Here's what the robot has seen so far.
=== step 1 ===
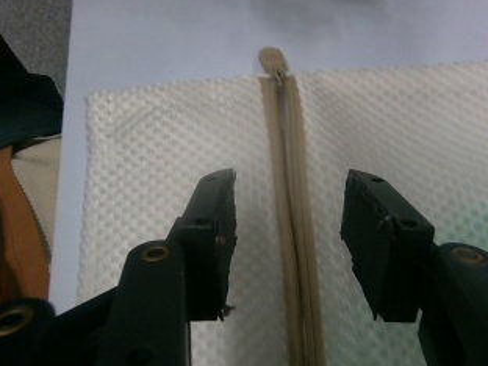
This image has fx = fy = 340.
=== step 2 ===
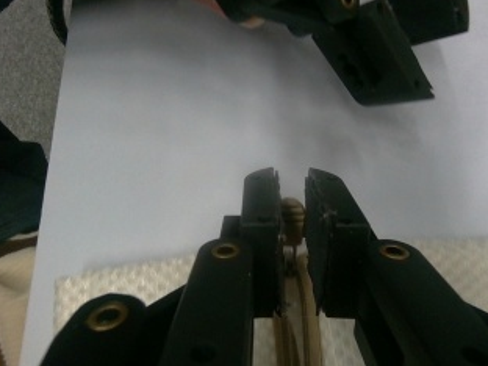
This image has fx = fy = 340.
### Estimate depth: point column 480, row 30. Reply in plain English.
161 millimetres, roughly.

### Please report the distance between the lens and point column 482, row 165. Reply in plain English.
I'd say 138 millimetres.

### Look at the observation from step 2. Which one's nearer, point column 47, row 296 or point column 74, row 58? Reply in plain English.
The closer one is point column 47, row 296.

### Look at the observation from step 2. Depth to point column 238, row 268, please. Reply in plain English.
I'd estimate 64 millimetres.

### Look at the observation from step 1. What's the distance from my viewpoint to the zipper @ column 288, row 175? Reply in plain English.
The depth is 136 millimetres.

